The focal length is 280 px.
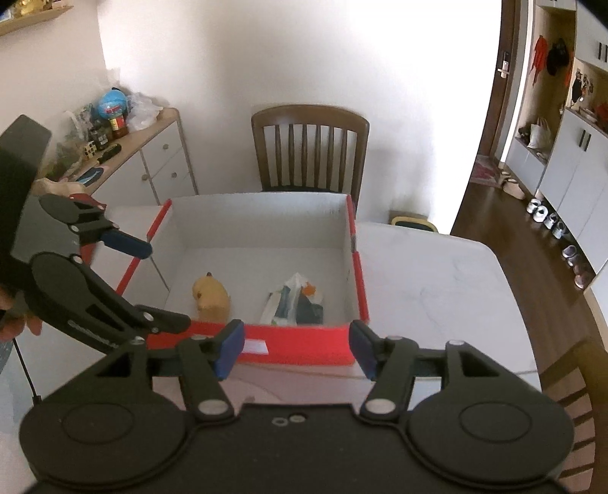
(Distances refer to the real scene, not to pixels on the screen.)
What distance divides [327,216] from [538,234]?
214.5 centimetres

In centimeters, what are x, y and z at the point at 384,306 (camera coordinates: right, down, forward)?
(11.9, 6.5, 37.6)

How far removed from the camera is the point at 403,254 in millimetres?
441

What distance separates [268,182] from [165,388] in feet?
3.254

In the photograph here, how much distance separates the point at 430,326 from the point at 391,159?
89.6 centimetres

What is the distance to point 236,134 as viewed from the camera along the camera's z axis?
1063 millimetres

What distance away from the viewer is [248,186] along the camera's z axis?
124.4cm

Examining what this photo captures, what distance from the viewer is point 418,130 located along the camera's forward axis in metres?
0.949

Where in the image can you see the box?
[300,347]

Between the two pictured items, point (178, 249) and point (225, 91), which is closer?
point (178, 249)

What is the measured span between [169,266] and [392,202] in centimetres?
106.1

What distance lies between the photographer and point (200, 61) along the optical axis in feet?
2.728

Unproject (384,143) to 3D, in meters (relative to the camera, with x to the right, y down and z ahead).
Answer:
(0.342, -0.459, 1.020)

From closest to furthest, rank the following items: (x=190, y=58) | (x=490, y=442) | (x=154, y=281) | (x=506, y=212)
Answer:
(x=490, y=442)
(x=154, y=281)
(x=190, y=58)
(x=506, y=212)

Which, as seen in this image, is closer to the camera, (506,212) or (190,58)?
(190,58)

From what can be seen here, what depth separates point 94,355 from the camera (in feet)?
1.053

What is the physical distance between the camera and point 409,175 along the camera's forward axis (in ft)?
3.617

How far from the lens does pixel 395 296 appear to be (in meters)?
0.387
